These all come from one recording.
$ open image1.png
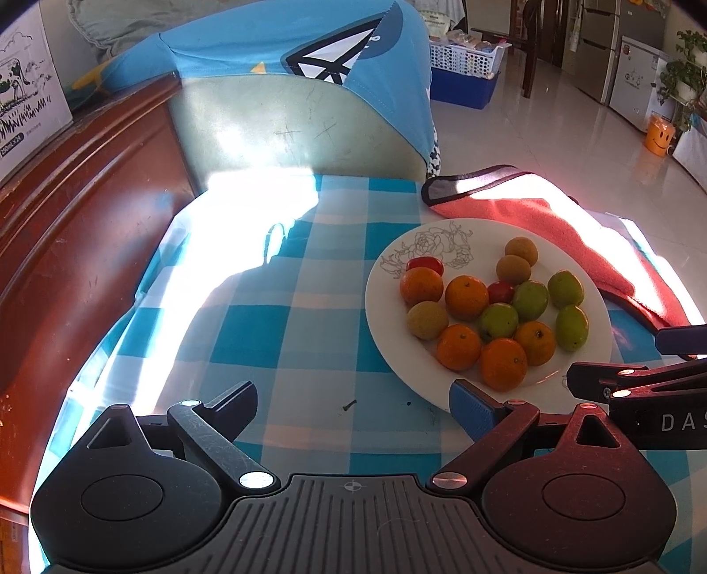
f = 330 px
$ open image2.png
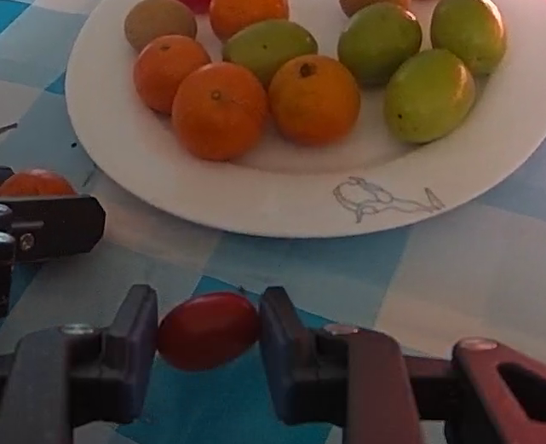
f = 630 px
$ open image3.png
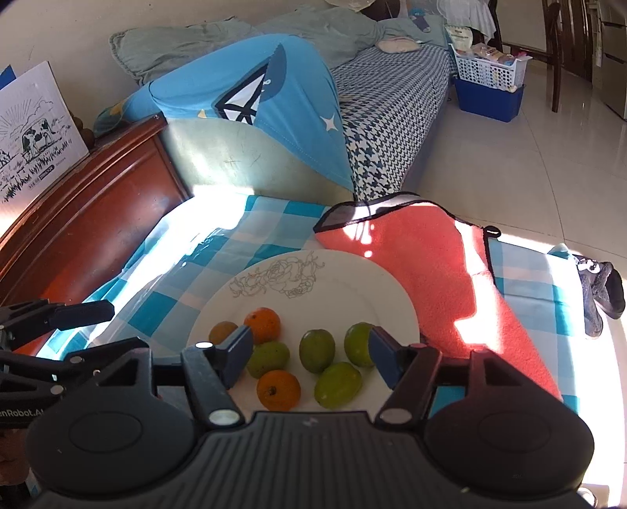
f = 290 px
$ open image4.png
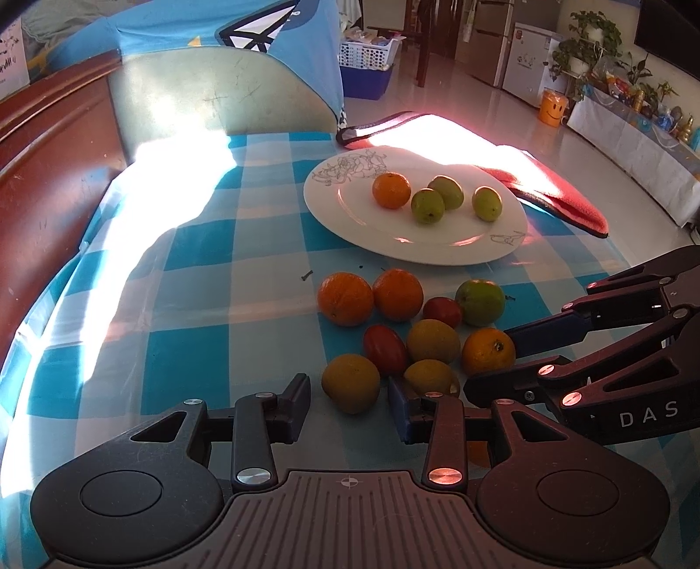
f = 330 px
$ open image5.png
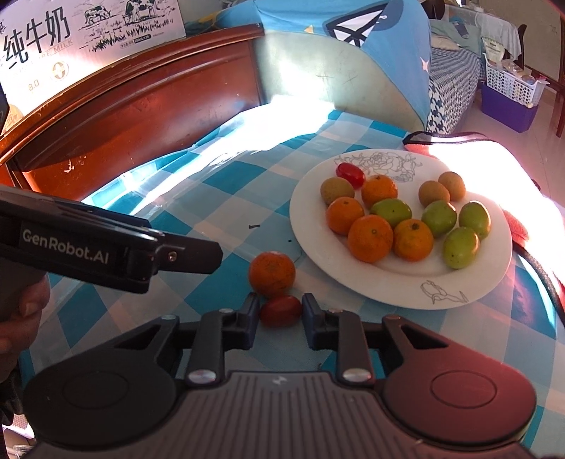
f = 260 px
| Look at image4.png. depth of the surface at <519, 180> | 0.310 m |
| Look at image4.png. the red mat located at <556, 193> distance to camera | 0.294 m |
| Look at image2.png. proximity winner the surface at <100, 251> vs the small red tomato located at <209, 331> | The small red tomato located at <209, 331> |
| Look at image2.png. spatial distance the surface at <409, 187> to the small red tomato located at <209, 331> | 0.087 m |
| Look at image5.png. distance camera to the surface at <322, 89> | 0.397 m |
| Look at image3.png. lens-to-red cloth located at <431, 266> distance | 0.239 m |
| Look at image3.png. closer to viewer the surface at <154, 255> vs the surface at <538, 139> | The surface at <154, 255> |
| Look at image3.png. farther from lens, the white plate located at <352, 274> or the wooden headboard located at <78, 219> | The wooden headboard |
